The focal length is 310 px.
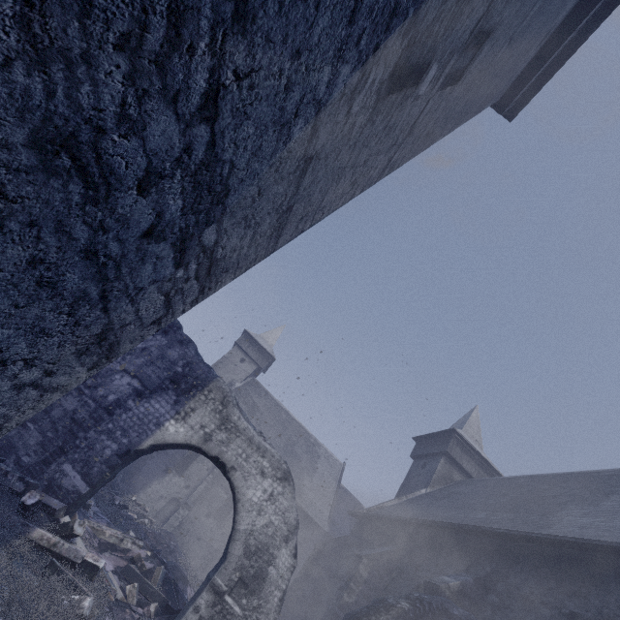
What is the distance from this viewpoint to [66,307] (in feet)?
5.27

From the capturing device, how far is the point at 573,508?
32.0 feet

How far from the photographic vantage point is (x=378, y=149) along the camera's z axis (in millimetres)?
3684

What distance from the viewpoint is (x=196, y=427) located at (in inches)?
282

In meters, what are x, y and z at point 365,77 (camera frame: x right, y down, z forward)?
(0.40, -1.69, 2.25)

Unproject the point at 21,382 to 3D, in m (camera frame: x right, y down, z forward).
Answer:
(-1.64, 0.41, 1.76)

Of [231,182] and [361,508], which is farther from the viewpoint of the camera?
[361,508]

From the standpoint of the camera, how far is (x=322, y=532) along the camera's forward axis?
23172mm

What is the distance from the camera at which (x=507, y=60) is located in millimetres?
5723

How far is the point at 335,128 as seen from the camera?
246 centimetres

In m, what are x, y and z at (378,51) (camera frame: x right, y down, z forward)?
(0.47, -1.77, 2.13)

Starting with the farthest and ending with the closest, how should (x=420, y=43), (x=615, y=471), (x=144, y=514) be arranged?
(x=144, y=514), (x=615, y=471), (x=420, y=43)

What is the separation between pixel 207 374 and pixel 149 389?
134cm

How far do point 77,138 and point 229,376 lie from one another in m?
29.5

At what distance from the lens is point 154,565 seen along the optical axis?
27.3 feet

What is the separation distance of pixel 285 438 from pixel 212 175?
28.8m

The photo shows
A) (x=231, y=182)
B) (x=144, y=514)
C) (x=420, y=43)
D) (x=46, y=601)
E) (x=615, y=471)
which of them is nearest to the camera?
(x=231, y=182)

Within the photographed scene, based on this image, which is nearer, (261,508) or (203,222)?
(203,222)

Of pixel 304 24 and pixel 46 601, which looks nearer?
pixel 304 24

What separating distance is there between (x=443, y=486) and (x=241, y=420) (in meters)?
17.0

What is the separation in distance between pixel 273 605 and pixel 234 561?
1051 mm

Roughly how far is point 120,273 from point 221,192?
0.75m

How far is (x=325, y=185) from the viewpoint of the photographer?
10.5 ft
